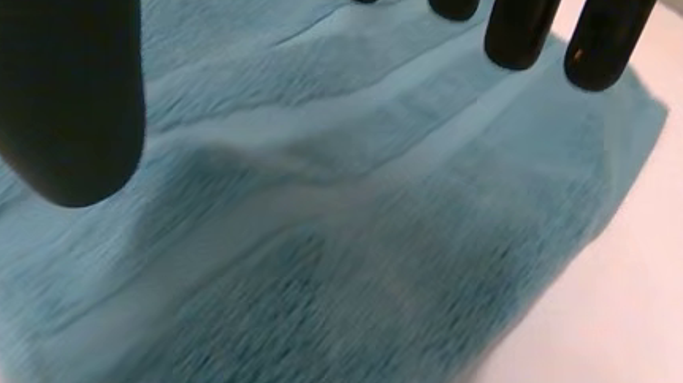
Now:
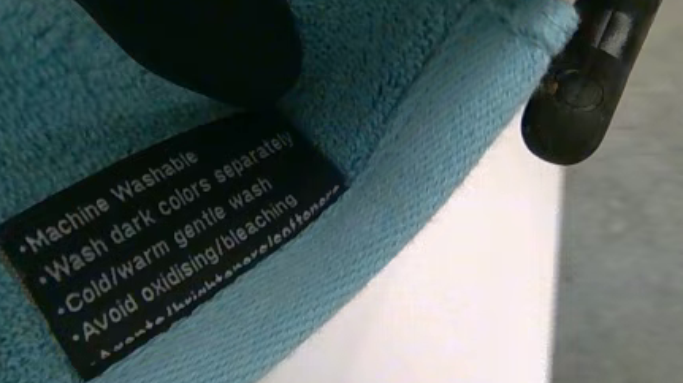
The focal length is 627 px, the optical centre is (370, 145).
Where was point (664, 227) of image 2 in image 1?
out of view
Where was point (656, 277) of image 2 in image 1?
out of view
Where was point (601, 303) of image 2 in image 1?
out of view
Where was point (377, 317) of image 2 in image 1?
out of view
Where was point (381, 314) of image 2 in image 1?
out of view
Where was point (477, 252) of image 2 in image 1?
out of view
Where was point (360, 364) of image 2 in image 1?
out of view
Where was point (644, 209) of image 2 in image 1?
out of view
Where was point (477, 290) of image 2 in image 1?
out of view
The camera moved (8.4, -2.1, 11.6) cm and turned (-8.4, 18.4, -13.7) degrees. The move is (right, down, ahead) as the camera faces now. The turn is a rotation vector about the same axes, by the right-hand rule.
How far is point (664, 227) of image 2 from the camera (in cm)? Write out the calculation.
Match in image 1: out of view, so can't triangulate
Estimated depth ≈ 63.3 cm
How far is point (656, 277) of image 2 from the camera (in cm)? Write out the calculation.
Match in image 1: out of view, so can't triangulate
Estimated depth ≈ 66.3 cm
